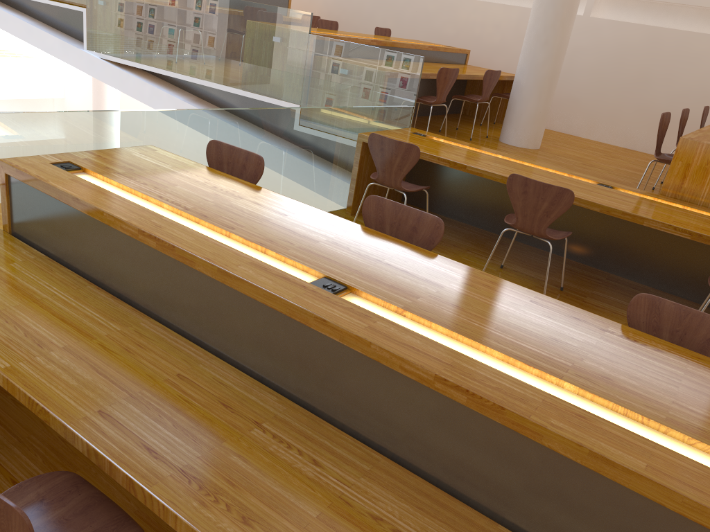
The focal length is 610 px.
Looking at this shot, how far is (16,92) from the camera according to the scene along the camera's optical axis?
13.0 metres

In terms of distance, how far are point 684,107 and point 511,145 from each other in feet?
7.69

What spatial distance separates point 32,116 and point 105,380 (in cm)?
148

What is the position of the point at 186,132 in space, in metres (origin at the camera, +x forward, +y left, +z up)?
(3.32, 0.91, 0.72)

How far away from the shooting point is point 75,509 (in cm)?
165

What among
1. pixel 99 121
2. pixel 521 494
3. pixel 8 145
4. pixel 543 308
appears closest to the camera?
pixel 521 494

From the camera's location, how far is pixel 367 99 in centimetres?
508

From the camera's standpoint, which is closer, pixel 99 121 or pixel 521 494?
pixel 521 494

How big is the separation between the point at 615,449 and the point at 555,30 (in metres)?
5.38

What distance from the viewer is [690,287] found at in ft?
13.1

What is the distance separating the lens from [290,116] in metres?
3.87

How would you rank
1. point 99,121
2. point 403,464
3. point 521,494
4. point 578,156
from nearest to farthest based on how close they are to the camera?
point 521,494 → point 403,464 → point 99,121 → point 578,156

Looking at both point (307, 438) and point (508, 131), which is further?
point (508, 131)

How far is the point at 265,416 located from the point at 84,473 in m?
0.95

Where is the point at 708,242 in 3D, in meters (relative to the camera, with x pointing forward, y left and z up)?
(3.24, -1.86, 0.13)

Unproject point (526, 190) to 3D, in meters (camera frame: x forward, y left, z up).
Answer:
(3.44, -0.96, 0.42)

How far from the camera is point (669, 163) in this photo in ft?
14.4

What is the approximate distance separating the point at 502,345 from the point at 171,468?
0.93m

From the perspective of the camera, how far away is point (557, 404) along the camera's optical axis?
1.49 m

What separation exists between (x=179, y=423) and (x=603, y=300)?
9.61 feet

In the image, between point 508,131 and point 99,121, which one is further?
point 508,131

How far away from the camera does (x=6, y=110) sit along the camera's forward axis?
13409 mm

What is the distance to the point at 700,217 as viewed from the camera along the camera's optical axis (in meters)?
3.58
